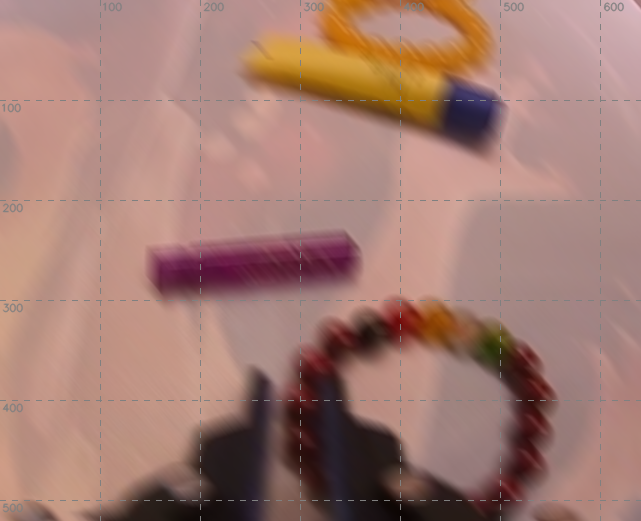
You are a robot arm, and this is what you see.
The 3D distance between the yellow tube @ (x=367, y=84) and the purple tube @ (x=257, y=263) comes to 82 millimeters.
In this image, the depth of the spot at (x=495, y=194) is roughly 170 millimeters.
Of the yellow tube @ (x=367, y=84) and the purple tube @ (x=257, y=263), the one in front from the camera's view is the purple tube.
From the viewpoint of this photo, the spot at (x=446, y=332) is 139 millimeters away.
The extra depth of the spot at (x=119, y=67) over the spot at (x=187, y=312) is 53 millimeters.
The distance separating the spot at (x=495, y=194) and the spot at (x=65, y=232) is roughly 148 millimeters.
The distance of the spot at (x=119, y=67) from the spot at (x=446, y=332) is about 169 millimeters.
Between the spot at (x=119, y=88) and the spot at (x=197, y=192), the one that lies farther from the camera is the spot at (x=119, y=88).
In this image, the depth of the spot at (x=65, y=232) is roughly 150 millimeters.
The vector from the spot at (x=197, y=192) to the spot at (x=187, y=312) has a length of 43 millimeters.
